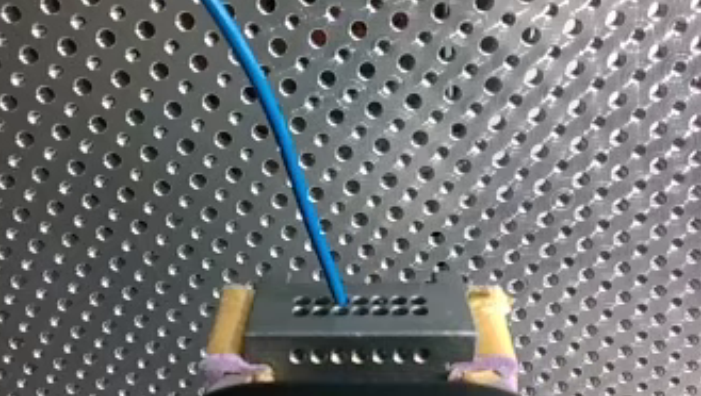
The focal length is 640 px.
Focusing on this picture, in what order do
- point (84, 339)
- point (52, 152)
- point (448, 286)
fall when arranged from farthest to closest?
point (84, 339) > point (52, 152) > point (448, 286)

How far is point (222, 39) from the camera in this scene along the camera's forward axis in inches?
12.27

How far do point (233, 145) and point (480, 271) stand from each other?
0.155 m

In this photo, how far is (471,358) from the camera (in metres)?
0.112

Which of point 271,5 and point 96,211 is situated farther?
point 96,211

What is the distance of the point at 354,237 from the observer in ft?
1.166

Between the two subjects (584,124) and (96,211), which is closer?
(584,124)

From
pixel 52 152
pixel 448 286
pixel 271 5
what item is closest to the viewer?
pixel 448 286

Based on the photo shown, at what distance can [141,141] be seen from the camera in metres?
0.334

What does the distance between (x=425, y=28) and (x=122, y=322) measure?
241mm

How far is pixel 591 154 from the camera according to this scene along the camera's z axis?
334 mm

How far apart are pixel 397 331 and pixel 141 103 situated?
253mm

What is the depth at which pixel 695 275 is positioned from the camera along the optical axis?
364 mm

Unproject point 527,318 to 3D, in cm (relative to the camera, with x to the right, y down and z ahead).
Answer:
(10.5, 7.1, 37.7)

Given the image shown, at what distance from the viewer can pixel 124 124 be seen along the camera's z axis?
0.330 m

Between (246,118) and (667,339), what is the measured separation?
10.99 inches

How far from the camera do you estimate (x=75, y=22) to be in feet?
1.022

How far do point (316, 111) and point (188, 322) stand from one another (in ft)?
0.497

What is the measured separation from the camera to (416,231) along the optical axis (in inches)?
13.97

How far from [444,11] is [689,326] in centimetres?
23.8

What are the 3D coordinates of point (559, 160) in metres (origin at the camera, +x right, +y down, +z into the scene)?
(0.109, -0.019, 0.336)

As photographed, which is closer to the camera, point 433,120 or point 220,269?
point 433,120

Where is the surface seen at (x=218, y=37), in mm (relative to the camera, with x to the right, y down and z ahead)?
(-64, -78, 317)
